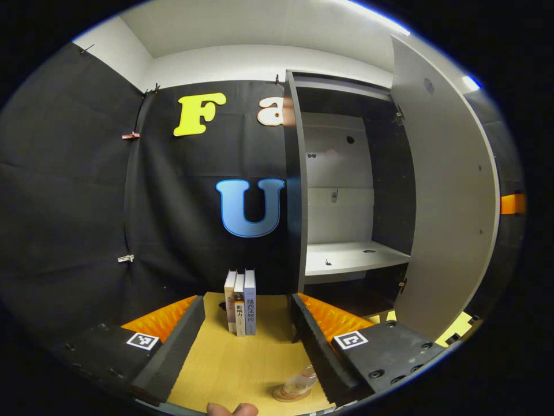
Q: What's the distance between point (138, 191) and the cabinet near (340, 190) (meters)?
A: 0.964
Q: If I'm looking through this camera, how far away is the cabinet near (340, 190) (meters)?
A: 0.731
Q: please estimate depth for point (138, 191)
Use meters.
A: 0.744
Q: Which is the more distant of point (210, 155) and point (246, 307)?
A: point (210, 155)
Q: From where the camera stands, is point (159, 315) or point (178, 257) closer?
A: point (159, 315)
